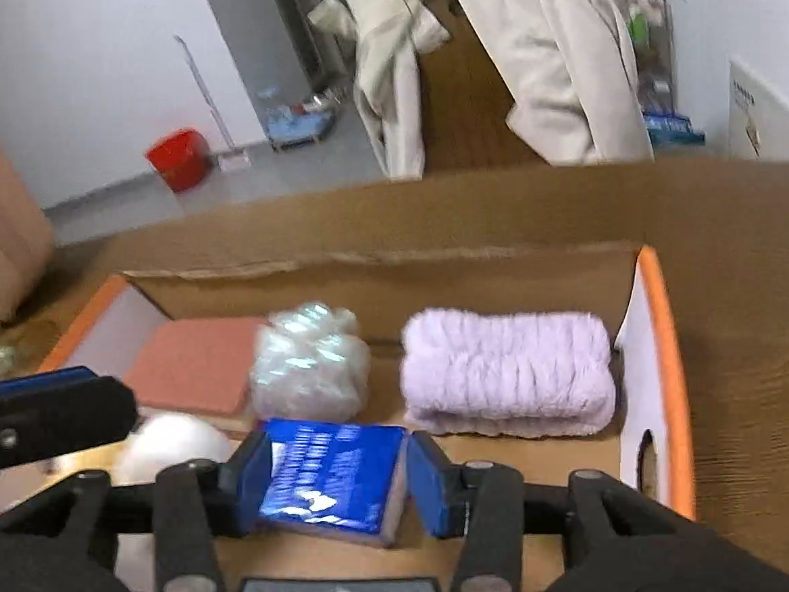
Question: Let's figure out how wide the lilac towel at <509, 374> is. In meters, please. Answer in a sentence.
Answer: To grasp the lilac towel at <509, 374>, the gripper must open about 0.054 meters.

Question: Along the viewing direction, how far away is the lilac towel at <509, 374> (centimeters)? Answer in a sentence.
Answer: Relative to the camera, the lilac towel at <509, 374> sits at a depth of 20.5 centimeters.

